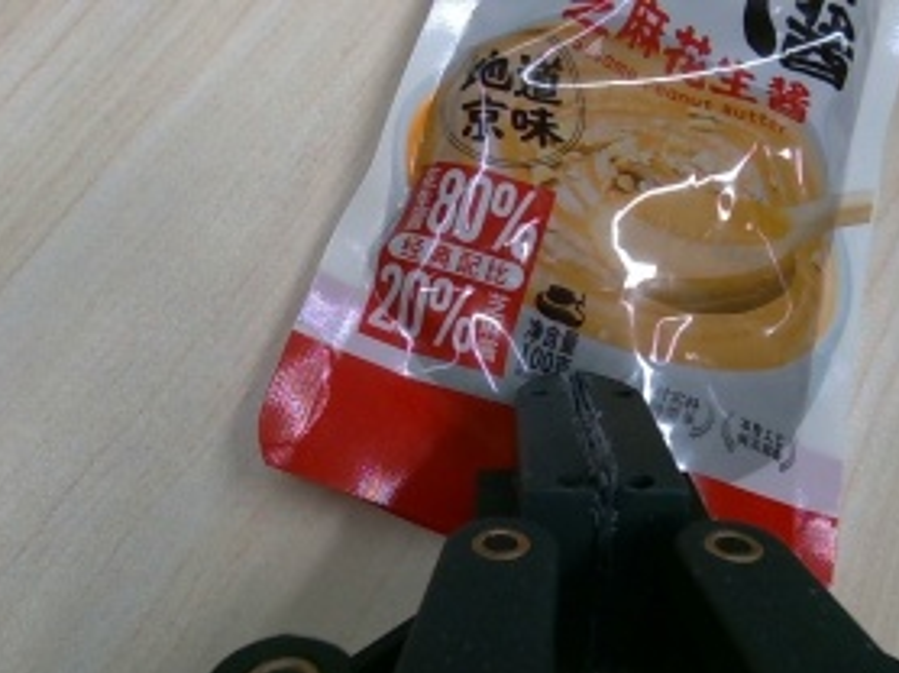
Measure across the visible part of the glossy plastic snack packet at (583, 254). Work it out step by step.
Physical span: about 9.1 cm
Opposite edges: (341, 221), (856, 293)
Apparent span = sqrt((856 - 341)^2 + (293 - 221)^2) = 520 px
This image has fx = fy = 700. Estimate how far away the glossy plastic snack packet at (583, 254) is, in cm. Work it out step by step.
Distance from the camera = focal length * physical span / apparent span = 700 * 9.1 / 520 = 12.2 cm
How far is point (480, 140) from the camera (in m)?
0.113
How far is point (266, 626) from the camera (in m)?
0.099
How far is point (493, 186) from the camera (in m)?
0.112
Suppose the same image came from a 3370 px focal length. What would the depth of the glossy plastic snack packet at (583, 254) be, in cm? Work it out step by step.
Distance from the camera = focal length * physical span / apparent span = 3370 * 9.1 / 520 = 59.0 cm
